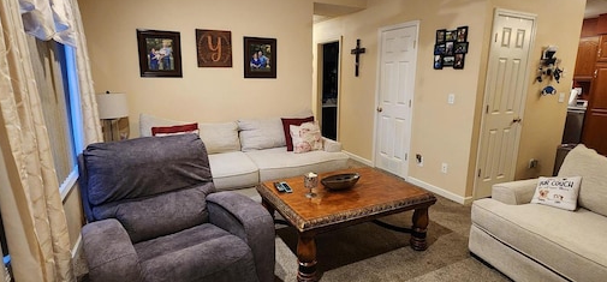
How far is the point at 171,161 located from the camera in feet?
6.74

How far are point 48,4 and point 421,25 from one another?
332 cm

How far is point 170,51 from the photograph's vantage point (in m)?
3.42

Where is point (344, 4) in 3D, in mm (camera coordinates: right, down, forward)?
(559, -1863, 4165)

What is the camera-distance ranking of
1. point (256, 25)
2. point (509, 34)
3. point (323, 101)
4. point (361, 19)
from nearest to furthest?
point (509, 34) → point (256, 25) → point (361, 19) → point (323, 101)

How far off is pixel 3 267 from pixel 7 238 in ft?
0.37

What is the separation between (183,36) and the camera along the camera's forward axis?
3.45 meters

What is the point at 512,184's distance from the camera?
2.31 m

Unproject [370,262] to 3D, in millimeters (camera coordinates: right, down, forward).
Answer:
(490, 877, 2257)

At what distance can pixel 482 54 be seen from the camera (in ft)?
9.61

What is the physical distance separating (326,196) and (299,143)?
1311mm

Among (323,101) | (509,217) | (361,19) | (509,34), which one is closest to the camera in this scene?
(509,217)

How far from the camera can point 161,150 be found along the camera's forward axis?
2.04m

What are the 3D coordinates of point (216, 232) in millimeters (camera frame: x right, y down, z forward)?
(-530, 560, 1932)

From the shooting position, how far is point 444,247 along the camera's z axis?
244cm

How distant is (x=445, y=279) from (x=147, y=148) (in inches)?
84.2

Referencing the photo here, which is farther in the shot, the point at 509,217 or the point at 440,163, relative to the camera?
the point at 440,163

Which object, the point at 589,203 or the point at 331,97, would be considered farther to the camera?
the point at 331,97

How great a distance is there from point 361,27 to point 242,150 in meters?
2.50

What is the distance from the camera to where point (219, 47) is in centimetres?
362

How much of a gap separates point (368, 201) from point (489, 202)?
0.90m

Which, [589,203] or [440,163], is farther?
[440,163]

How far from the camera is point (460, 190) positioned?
3.27 m
